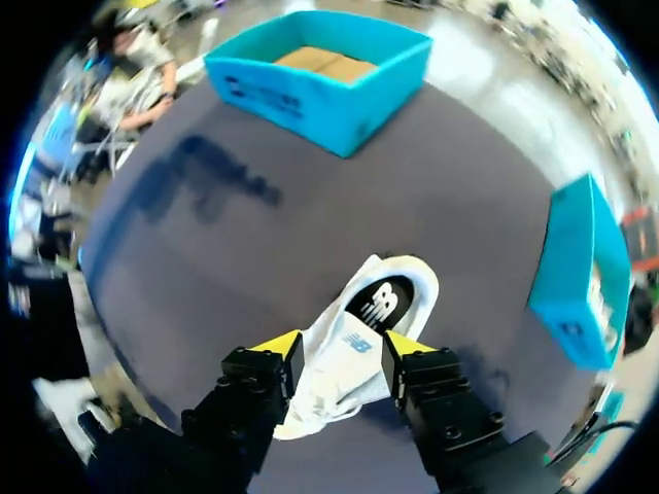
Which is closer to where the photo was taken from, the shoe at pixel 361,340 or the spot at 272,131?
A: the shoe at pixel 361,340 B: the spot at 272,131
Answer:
A
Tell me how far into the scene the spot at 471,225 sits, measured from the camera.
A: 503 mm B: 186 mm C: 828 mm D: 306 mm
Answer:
D
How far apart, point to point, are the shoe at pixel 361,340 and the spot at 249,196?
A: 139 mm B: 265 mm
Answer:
B
